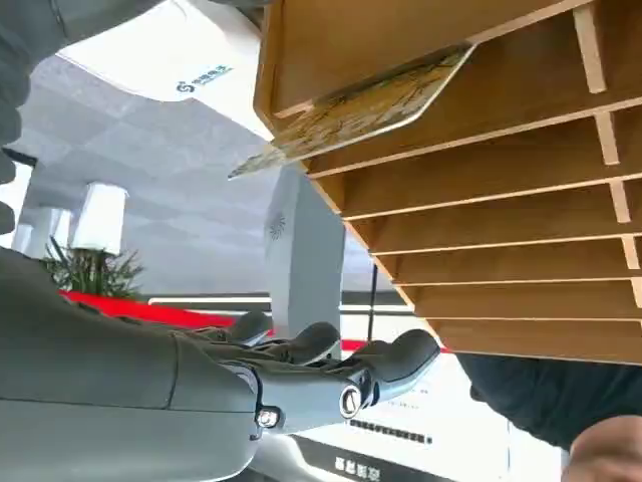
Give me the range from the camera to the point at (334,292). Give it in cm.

140.4 centimeters

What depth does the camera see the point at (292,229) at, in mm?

1350 millimeters

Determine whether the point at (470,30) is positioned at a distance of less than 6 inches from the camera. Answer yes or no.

Yes

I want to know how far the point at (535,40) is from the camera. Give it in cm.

12.9 centimeters

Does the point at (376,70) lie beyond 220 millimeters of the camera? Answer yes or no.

No

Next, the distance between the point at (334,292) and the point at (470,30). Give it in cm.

131.2 centimeters

